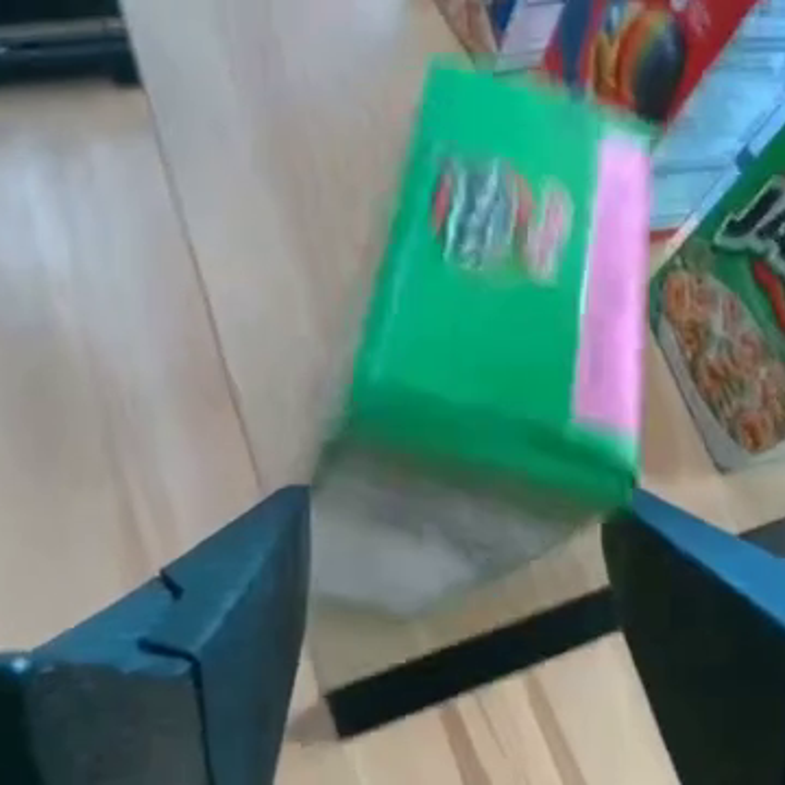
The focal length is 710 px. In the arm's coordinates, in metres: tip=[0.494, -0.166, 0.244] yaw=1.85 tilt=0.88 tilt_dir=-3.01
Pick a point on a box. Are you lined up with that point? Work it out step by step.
Box: pixel (496, 284)
Where the gripper would land, going straight down: (471, 511)
Error right in the picture ≈ -0.002 m
Error up in the picture ≈ 0.026 m
Picture right, in the arm's axes = (cos(yaw), sin(yaw)) = (cos(1.85), sin(1.85)) = (-0.276, 0.961)
Picture up, in the arm's axes = (-sin(yaw), cos(yaw)) = (-0.961, -0.276)
Move = error right · picture right + error up · picture up = -0.002 · (-0.276, 0.961) + 0.026 · (-0.961, -0.276) = (-0.024, -0.009) m
Target = tip + move = (0.494, -0.166) + (-0.024, -0.009) = (0.470, -0.175) m
Length of the move = √((-0.024)² + (-0.009)²) = 0.026 m
Lined up (within 0.02 m)? 0.026 ≥ 0.02, so no
